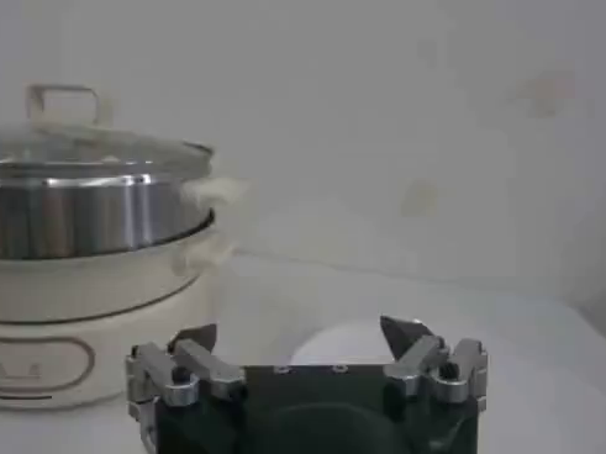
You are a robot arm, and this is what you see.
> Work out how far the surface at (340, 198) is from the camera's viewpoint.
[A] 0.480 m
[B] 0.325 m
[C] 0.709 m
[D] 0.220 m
C
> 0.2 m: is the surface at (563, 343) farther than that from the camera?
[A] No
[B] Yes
B
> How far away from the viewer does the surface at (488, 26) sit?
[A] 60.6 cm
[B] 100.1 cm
A
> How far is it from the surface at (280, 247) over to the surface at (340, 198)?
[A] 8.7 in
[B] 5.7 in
B
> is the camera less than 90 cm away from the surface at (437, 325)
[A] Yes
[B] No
A
